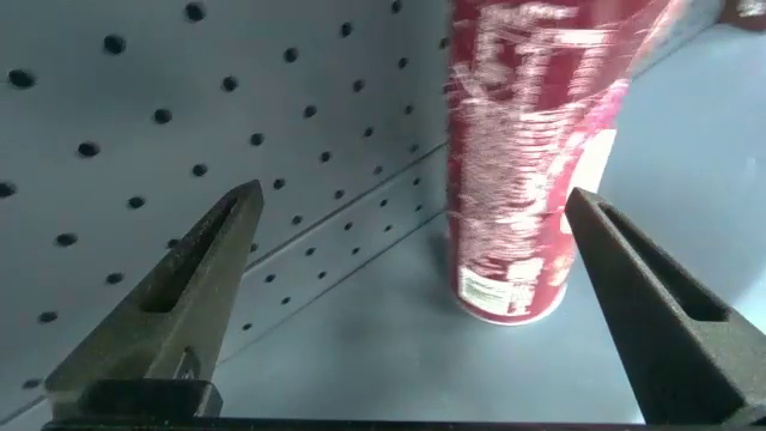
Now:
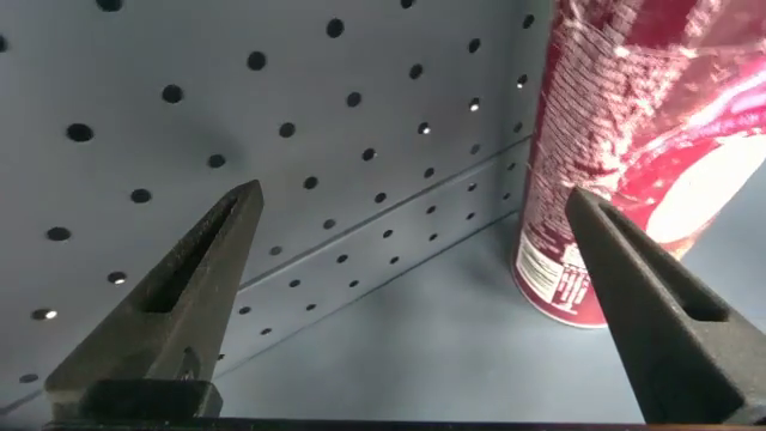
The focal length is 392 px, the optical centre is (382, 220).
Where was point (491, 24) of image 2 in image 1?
[413, 46]
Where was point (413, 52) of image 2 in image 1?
[354, 69]
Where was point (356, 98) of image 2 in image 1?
[311, 111]
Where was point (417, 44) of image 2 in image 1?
[356, 65]
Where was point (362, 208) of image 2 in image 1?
[323, 205]
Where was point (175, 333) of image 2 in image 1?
on the gripper
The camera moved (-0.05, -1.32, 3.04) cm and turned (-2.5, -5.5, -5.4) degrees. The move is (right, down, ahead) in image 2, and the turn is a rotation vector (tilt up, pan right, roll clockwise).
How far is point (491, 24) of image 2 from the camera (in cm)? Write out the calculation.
Same point in image 1: (413, 46)
Lens distortion: small
Without the rotation = (413, 46) rotated by (2.5, 5.5, 5.4) degrees = (470, 28)
Parallax in x = 470 - 491 = -21 px
Pixels from centre = 470 - 382 = 88 px
Depth = (focal length * move right - pixels from centre * move ahead) / parallax = (392 * (-0.05) - 88 * 3.04) / (-21) = (-19.6 - 267.52) / (-21) = -287.12 / (-21) = 13.7 cm
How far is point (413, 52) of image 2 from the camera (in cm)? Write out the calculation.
Same point in image 1: (354, 69)
Lens distortion: small
Without the rotation = (354, 69) rotated by (2.5, 5.5, 5.4) degrees = (407, 49)
Parallax in x = 407 - 413 = -6 px, too small to triangulate
Depth by eye ~ 13.0 cm
